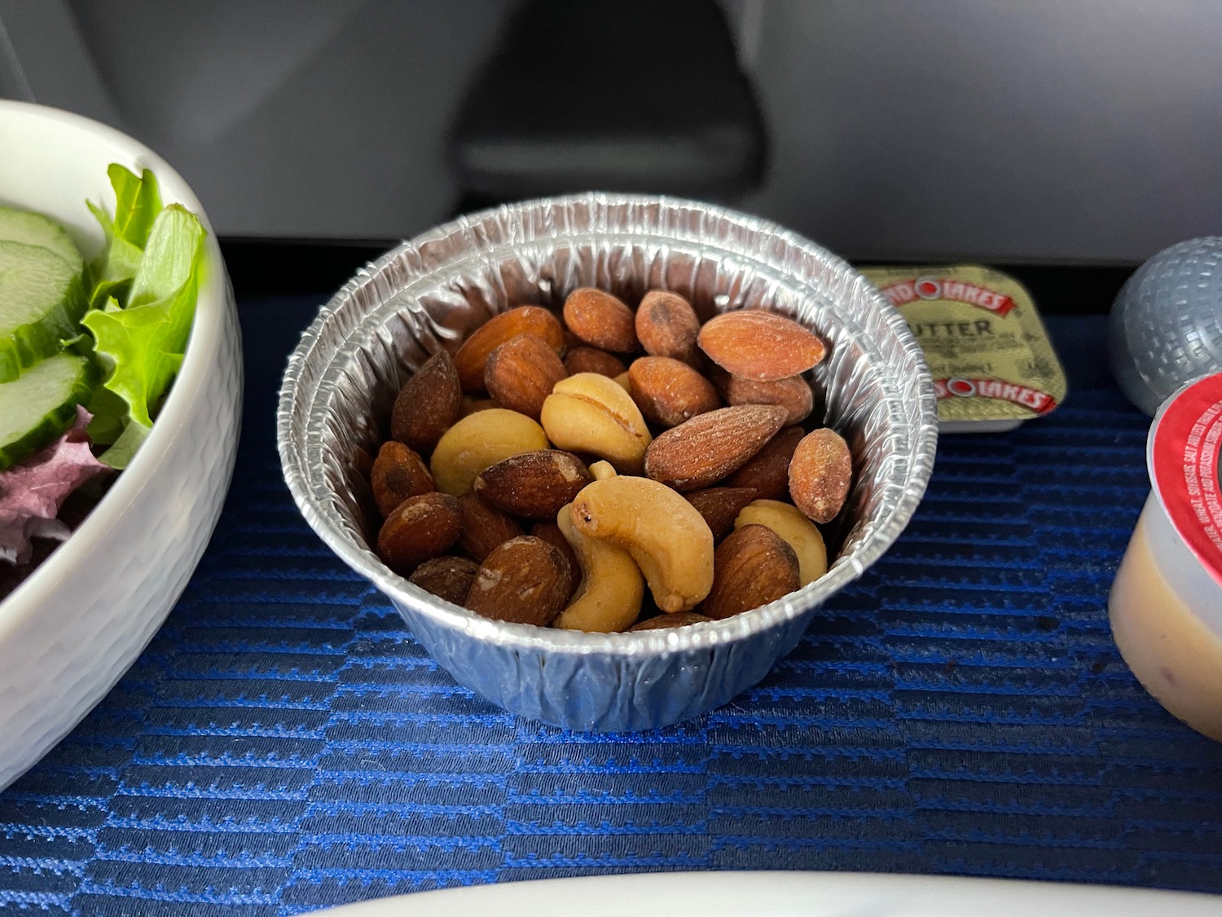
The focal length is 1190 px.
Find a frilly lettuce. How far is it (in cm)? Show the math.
Pixel: (141, 310)
Endpoints: (121, 466), (151, 173)
Span in the image = √((151 − 121)² + (466 − 173)²) = 295 px
True span ≈ 3.8 cm
Depth = focal length × true span ÷ span in the image = 1190 × 3.8 ÷ 295 = 15.3 cm
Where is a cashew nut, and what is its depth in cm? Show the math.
Pixel: (650, 535)
Endpoints: (594, 483), (709, 588)
Span in the image = √((709 − 594)² + (588 − 483)²) = 156 px
True span ≈ 1.9 cm
Depth = focal length × true span ÷ span in the image = 1190 × 1.9 ÷ 156 = 14.5 cm
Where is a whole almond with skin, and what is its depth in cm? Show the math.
Pixel: (711, 445)
Endpoints: (645, 474), (784, 412)
Span in the image = √((784 − 645)² + (474 − 412)²) = 152 px
True span ≈ 2.0 cm
Depth = focal length × true span ÷ span in the image = 1190 × 2.0 ÷ 152 = 15.7 cm
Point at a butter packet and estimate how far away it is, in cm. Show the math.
Pixel: (978, 345)
Endpoints: (909, 266), (1039, 416)
Span in the image = √((1039 − 909)² + (416 − 266)²) = 198 px
True span ≈ 3.1 cm
Depth = focal length × true span ÷ span in the image = 1190 × 3.1 ÷ 198 = 18.6 cm
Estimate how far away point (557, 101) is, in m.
0.197
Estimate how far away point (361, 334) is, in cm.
16.5
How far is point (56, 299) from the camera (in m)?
0.159
